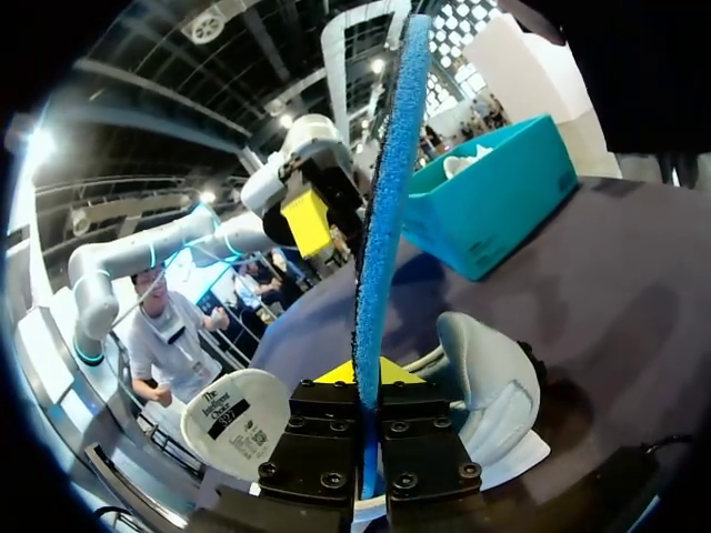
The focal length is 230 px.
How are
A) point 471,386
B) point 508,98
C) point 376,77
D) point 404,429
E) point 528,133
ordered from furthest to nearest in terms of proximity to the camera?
point 376,77 → point 508,98 → point 528,133 → point 471,386 → point 404,429

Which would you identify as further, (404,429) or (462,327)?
(462,327)

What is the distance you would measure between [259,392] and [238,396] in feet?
0.047

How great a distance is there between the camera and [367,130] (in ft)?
21.765

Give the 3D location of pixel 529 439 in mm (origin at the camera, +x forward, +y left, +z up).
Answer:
(92, -98, -103)

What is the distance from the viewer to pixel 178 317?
3.179ft

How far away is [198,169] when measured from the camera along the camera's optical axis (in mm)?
4769

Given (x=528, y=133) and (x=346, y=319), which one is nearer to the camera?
(x=528, y=133)

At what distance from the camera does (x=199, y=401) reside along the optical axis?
0.092 metres

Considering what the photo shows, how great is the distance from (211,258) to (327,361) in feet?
1.424

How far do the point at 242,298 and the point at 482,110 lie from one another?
7.558 m

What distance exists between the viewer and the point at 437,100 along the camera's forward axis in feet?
18.187

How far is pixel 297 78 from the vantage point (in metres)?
4.318

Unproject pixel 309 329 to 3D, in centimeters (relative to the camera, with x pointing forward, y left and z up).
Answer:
(57.5, 15.9, -14.5)

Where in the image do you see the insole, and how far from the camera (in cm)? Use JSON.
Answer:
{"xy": [388, 188], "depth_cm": 5.5}

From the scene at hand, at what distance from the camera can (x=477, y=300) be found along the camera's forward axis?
10.76 inches

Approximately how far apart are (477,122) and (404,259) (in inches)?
285.39

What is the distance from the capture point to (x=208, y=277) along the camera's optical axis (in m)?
1.815
